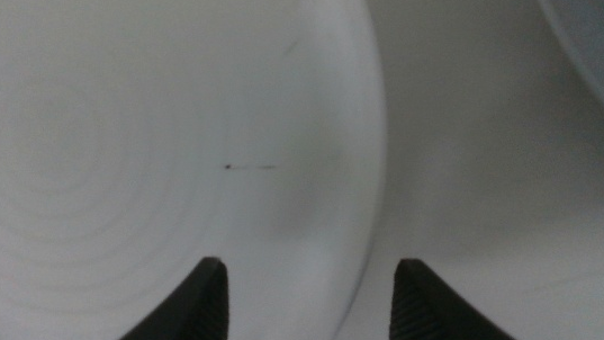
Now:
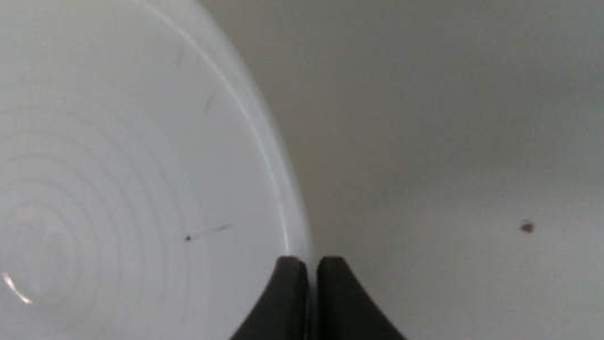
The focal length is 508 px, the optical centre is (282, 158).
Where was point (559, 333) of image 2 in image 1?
out of view
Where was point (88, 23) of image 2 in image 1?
out of view
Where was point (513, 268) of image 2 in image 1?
out of view
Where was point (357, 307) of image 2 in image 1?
on the gripper
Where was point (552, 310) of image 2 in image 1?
out of view
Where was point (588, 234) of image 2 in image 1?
out of view
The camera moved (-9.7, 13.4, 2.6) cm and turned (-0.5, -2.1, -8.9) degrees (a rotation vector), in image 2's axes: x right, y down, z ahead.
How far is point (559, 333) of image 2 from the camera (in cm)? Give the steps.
Match in image 1: out of view, so can't triangulate
Depth ≈ 14.1 cm
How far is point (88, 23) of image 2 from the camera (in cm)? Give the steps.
Match in image 1: out of view, so can't triangulate
Depth ≈ 14.3 cm
